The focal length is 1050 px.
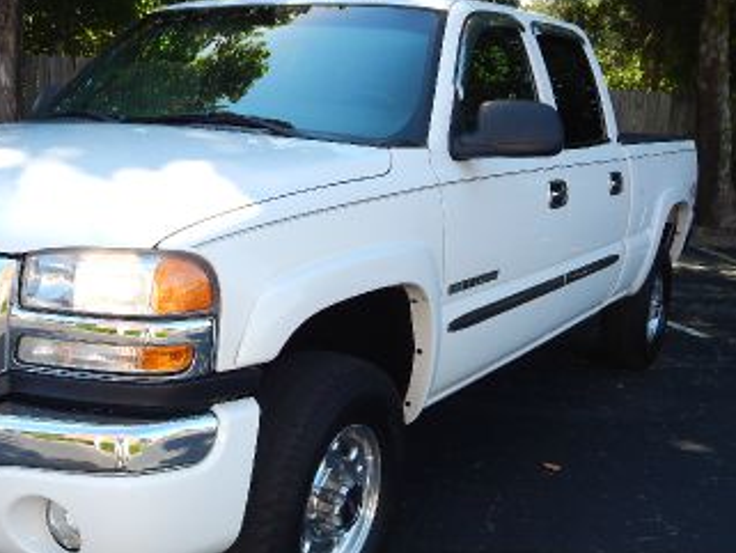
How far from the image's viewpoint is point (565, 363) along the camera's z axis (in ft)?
22.2

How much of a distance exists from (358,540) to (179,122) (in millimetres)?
1567

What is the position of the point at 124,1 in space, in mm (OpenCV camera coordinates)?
(-3657, -4152, 15488)

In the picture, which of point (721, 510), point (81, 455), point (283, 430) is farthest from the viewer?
point (721, 510)

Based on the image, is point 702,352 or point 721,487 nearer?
point 721,487

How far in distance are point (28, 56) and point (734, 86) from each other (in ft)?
33.9

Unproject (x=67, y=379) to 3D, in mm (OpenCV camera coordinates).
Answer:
(-714, 246, 2431)

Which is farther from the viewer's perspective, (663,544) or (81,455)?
(663,544)

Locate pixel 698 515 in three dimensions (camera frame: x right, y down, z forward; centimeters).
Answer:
(132, 96, 443)

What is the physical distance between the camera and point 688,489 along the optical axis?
4.72m

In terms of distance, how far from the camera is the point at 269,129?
11.6 ft

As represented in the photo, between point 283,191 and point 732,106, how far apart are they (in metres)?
14.1

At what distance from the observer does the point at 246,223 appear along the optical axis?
2.61 m

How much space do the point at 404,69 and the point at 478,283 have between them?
31.8 inches

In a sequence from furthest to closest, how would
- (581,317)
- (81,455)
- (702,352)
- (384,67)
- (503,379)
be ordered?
(702,352) → (503,379) → (581,317) → (384,67) → (81,455)

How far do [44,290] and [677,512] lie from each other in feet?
9.82

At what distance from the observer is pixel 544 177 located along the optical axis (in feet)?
14.5

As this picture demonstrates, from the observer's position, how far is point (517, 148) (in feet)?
11.7

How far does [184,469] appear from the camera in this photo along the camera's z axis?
2449 mm

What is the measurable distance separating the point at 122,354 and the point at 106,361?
0.04 meters

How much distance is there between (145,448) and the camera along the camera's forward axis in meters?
2.39

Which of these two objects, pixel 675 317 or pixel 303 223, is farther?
pixel 675 317

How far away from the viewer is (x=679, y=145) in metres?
6.71
